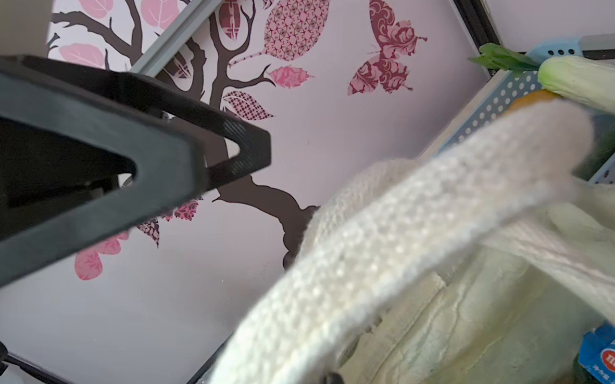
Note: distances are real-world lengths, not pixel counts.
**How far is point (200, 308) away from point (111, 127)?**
683 millimeters

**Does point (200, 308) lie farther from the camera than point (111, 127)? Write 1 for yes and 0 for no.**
1

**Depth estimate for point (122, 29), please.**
535 millimeters

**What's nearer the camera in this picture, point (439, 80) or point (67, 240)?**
Point (67, 240)

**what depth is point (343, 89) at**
670 millimeters

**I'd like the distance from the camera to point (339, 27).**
635 millimeters

